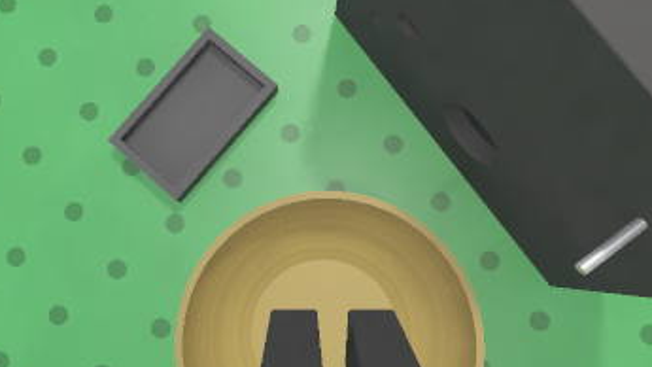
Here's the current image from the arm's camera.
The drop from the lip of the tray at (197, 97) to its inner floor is 0.8 centimetres.
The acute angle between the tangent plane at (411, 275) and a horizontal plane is 44°.
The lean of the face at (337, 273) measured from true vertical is 90°.
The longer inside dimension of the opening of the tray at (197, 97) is 7.1 centimetres.
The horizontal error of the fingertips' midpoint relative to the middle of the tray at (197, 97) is 11.0 centimetres.
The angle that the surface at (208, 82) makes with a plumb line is 90°.
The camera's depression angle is 82°.
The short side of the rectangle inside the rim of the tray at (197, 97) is 3.9 centimetres.
